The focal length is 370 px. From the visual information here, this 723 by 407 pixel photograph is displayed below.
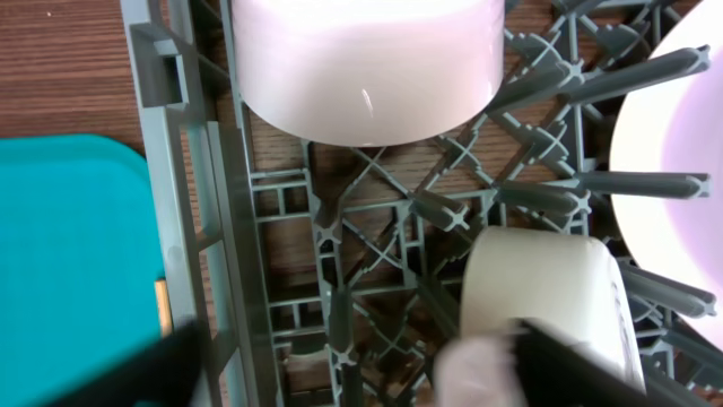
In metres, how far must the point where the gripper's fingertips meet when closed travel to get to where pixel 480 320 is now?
0.064

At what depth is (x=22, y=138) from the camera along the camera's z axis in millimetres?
217

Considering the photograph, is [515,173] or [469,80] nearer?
[469,80]

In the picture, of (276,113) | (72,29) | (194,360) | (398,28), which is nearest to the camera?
(194,360)

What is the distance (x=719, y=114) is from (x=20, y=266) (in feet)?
1.304

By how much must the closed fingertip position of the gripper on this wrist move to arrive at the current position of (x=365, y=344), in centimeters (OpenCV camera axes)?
(0.5, 5.9, 14.7)

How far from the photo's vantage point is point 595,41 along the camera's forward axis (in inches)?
8.71

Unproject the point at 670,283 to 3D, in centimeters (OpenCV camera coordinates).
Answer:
(14.7, 3.8, 17.1)

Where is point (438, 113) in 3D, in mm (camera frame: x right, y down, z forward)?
(28, -31, 129)

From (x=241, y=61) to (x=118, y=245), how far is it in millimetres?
165

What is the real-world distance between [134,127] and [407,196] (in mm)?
175

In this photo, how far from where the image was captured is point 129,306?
0.234 meters

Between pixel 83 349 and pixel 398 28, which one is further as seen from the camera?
pixel 83 349

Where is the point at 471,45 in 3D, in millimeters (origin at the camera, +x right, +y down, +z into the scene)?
(38, -53, 123)

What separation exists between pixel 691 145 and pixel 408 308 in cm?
17.1

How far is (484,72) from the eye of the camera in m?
0.132

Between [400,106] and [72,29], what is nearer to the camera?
[400,106]

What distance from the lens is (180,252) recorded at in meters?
0.133

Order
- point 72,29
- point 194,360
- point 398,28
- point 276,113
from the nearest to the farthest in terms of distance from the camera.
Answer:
point 194,360
point 398,28
point 276,113
point 72,29

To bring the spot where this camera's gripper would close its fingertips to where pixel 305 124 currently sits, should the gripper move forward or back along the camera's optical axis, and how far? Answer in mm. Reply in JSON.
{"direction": "forward", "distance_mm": 35}

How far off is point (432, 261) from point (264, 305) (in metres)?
0.105

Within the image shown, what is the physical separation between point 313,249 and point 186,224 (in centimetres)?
11.0

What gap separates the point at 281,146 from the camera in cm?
23.2

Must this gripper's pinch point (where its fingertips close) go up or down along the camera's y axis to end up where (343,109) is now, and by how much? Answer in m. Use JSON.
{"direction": "up", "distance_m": 0.066}

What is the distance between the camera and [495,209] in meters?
0.226

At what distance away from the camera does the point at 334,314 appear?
0.592 ft

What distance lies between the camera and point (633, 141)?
0.660 ft
